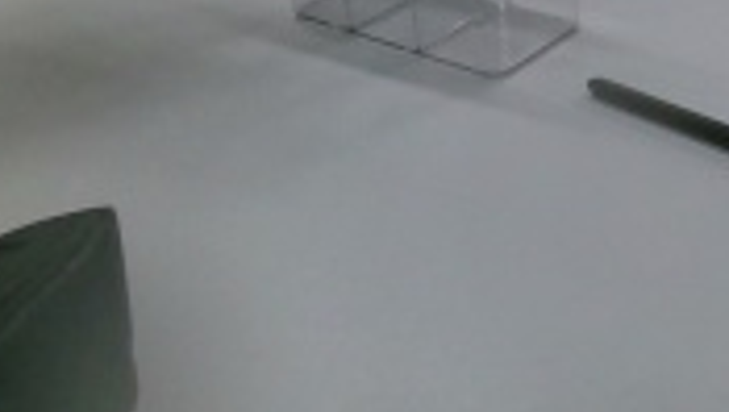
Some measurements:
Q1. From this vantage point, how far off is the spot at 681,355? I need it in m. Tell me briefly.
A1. Somewhere near 0.218 meters.

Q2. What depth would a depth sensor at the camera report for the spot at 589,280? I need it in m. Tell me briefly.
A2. It's 0.247 meters away.

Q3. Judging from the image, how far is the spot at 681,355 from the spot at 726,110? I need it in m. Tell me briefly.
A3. It comes to 0.121 meters.

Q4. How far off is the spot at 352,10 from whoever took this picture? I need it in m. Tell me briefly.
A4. The spot at 352,10 sits about 0.391 meters away.

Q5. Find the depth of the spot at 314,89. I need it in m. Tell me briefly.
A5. About 0.366 meters from the camera.

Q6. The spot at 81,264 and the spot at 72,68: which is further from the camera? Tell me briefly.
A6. I'd go with the spot at 72,68.

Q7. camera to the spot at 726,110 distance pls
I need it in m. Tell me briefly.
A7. The camera is 0.304 meters from the spot at 726,110.

